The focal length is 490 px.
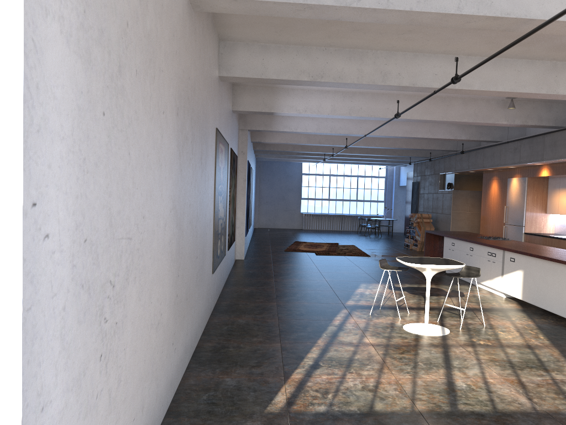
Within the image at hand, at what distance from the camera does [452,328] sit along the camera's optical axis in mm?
6810

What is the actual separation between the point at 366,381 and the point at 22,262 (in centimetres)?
381

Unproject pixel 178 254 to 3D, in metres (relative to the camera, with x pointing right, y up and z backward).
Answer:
(-1.09, -0.27, -4.26)

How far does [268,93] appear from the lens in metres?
10.1

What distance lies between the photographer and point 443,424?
386 centimetres

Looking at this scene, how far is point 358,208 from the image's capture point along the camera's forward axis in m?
26.7

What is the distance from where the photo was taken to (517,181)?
41.8 feet

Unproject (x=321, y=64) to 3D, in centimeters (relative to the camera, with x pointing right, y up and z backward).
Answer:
(26, 235, -725)

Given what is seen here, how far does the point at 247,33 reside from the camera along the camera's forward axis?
265 inches

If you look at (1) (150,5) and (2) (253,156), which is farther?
(2) (253,156)

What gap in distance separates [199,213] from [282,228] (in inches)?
816

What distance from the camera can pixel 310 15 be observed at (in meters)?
4.64

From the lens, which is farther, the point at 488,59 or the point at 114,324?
the point at 488,59

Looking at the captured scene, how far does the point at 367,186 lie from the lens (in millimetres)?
26624

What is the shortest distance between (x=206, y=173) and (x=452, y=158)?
38.7 ft

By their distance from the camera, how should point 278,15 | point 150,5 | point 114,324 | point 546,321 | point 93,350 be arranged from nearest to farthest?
point 93,350
point 114,324
point 150,5
point 278,15
point 546,321

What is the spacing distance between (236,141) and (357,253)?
18.9 feet

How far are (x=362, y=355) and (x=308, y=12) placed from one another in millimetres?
3622

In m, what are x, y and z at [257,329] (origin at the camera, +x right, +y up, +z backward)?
(-0.60, -1.39, -6.41)

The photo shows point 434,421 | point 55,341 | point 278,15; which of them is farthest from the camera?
point 278,15

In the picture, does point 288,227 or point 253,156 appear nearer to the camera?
point 253,156

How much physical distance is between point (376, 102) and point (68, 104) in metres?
9.04

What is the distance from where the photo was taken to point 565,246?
422 inches
